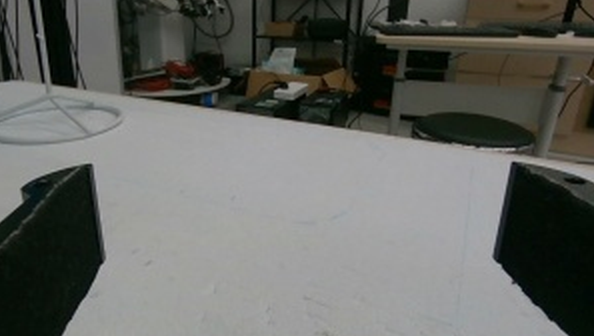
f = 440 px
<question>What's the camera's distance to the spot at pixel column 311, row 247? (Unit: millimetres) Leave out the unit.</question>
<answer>247</answer>
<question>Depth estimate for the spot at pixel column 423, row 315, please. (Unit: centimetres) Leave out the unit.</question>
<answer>20.1</answer>
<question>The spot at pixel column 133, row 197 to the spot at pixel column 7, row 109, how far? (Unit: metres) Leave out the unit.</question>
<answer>0.322</answer>
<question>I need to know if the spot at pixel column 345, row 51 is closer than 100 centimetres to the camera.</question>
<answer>no</answer>
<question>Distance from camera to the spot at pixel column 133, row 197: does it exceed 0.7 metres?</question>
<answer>no</answer>
